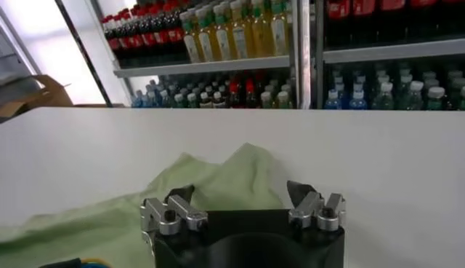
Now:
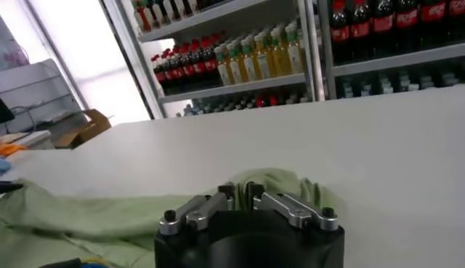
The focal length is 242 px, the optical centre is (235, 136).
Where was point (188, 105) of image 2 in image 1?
[152, 81]
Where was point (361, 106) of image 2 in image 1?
[376, 129]
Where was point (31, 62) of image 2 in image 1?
out of view
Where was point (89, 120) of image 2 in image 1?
[42, 87]
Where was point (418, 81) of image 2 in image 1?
[421, 77]
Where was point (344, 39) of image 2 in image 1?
[343, 17]
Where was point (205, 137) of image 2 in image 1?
[134, 152]
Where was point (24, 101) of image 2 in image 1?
out of view
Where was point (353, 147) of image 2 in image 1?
[372, 225]
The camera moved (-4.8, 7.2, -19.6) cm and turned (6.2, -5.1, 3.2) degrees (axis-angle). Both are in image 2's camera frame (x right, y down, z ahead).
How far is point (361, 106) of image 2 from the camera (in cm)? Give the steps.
Match in image 1: (376, 129)
Lens distortion: small
With the camera's turn undone = (376, 129) rotated by (-6.2, 5.1, -3.2) degrees = (407, 147)
Parallax in x = 407 - 361 = 46 px
Pixels from centre = 407 - 235 = 172 px
Depth = (focal length * move right - pixels from centre * move ahead) / parallax = (242 * (-4.8) - 172 * (-19.6)) / 46 = (-1161.6 - (-3371.2)) / 46 = 2209.6 / 46 = 48.0 cm
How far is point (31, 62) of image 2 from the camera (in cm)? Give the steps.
Match in image 1: out of view, so can't triangulate
Depth ≈ 292.7 cm
